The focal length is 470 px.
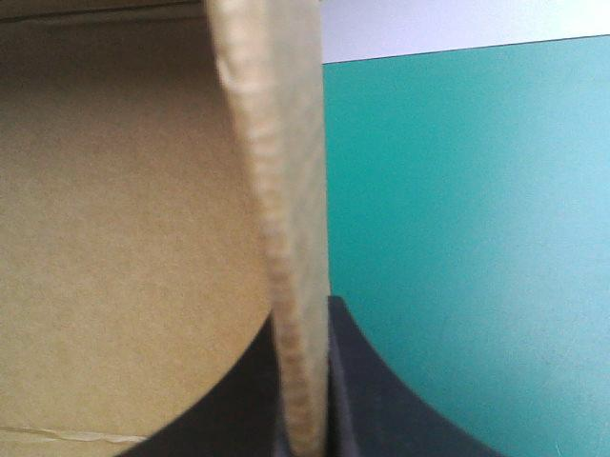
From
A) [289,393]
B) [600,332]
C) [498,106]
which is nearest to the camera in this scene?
[289,393]

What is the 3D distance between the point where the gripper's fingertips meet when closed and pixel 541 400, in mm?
293

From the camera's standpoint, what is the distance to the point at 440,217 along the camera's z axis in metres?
0.446

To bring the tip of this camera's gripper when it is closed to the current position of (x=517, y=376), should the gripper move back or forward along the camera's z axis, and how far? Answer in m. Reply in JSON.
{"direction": "forward", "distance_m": 0.231}

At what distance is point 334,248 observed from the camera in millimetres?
490

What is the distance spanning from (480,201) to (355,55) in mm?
287

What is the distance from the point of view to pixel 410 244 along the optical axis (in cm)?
44.8

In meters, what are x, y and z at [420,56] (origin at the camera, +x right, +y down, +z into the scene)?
(0.137, -0.177, 0.557)

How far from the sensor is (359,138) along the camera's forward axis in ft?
1.793

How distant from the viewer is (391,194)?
0.487 m

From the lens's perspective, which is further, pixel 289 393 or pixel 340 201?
pixel 340 201

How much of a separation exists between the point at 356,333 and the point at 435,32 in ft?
1.788

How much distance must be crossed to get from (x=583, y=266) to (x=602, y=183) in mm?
75

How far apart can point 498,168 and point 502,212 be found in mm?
48

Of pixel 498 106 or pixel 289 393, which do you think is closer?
pixel 289 393

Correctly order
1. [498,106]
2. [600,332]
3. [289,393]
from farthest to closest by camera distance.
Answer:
[498,106] > [600,332] > [289,393]

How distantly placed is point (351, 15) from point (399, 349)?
18.49 inches

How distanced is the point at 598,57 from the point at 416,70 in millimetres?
181

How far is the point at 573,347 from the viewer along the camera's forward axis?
1.127 ft

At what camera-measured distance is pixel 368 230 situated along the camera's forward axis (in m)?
0.479

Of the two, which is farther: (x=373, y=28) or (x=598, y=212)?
(x=373, y=28)

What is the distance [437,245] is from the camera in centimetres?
43.5

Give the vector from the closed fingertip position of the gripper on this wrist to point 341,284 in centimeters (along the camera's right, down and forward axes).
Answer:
(3.6, 4.5, 34.3)

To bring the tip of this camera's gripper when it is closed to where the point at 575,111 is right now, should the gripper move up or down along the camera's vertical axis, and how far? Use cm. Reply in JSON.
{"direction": "up", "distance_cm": 11.8}

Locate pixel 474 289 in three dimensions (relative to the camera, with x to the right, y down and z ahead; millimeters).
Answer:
(143, 70, 398)

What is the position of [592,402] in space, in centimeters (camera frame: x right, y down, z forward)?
(19.6, 13.3, 32.2)

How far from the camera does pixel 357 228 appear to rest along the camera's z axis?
1.599 ft
